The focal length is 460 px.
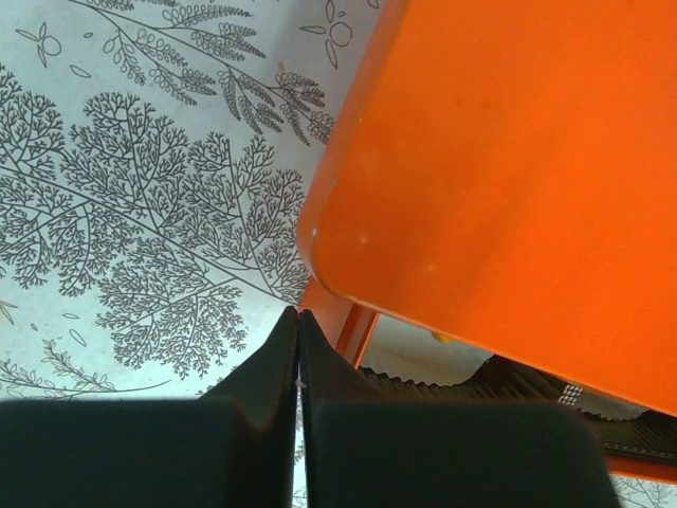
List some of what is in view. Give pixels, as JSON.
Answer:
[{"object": "lid", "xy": [544, 158]}]

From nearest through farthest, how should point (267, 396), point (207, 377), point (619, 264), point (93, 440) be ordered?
point (93, 440) → point (267, 396) → point (619, 264) → point (207, 377)

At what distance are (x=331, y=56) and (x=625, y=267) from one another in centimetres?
12.9

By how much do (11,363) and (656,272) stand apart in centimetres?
24.6

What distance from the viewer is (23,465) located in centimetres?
2.9

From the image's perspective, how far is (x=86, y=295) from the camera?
0.554 ft

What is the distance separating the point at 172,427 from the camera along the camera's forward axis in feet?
0.10

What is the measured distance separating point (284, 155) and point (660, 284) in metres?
0.15

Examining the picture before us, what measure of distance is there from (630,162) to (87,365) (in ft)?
0.71

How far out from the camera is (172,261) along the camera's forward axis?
17.4cm

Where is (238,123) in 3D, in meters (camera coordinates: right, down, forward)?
(-0.037, -0.048, 0.164)

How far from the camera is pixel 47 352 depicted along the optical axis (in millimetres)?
172

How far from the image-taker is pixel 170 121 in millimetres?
157

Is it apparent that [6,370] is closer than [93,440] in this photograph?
No

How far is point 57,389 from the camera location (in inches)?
7.01

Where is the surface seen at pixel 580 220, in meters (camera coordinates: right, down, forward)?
(0.081, -0.011, 0.158)

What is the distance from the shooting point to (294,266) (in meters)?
0.19

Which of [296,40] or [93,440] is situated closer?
[93,440]
